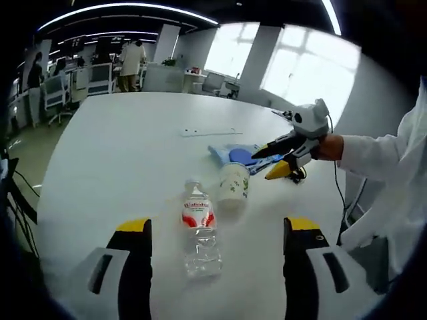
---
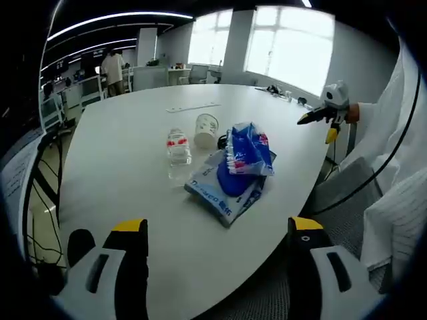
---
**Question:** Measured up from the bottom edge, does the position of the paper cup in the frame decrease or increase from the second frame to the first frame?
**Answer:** decrease

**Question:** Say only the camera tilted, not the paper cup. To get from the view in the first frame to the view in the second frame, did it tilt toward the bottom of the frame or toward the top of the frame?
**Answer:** toward the bottom of the frame

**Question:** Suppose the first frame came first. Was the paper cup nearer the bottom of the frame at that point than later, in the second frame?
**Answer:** yes

